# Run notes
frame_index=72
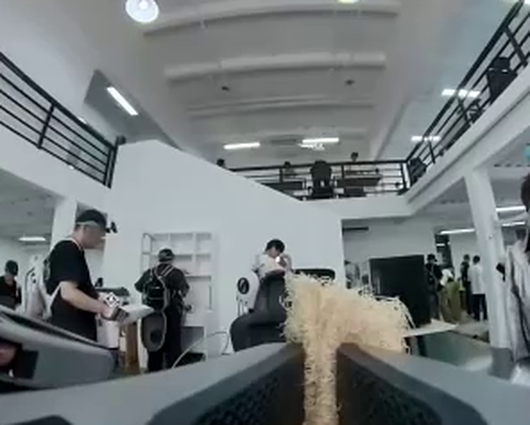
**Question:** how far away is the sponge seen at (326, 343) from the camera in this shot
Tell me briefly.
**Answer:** Roughly 0.1 m from the viewpoint.

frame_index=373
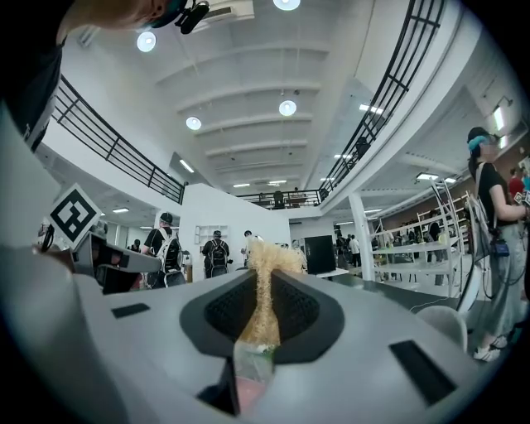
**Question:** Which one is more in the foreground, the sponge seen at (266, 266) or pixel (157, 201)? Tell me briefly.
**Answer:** That would be the sponge seen at (266, 266).

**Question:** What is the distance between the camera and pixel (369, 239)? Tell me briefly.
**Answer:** Somewhere near 2.5 m.

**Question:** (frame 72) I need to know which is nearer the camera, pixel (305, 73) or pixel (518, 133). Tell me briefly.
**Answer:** Closer: pixel (518, 133)

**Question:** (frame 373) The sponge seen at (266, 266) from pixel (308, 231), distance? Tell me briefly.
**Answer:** ~5.7 m

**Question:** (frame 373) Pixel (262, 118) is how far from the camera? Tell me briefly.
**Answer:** I'd estimate 4.0 m.

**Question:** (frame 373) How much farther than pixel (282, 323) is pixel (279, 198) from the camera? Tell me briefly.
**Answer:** Around 5.5 m deeper.

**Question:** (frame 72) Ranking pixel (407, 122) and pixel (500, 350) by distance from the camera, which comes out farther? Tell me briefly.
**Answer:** I'd go with pixel (407, 122).

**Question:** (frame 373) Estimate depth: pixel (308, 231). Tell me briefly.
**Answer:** Close to 5.3 m.

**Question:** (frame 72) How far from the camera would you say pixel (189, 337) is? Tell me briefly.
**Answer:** Estimated at 3.4 m.

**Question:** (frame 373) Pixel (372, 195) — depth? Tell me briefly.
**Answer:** Depth: 3.2 m.

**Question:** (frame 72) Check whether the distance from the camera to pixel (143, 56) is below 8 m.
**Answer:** Yes.

